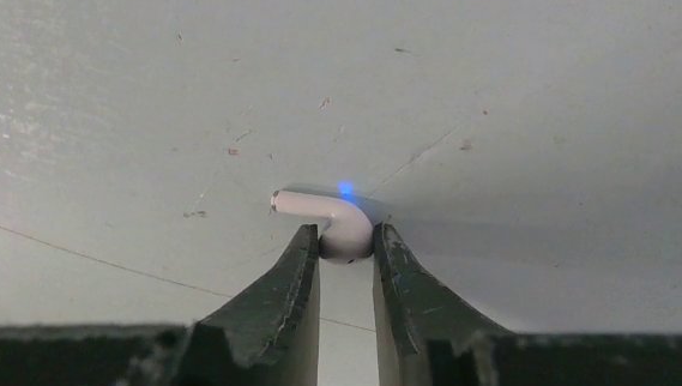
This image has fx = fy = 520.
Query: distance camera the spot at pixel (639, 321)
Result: It's roughly 15.1 cm from the lens.
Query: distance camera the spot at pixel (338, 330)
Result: It's roughly 17.4 cm from the lens.
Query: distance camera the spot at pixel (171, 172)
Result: It's roughly 15.4 cm from the lens.
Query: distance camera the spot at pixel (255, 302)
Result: It's roughly 8.9 cm from the lens.
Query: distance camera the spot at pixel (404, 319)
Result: It's roughly 8.0 cm from the lens.
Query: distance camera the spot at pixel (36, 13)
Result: It's roughly 13.6 cm from the lens.
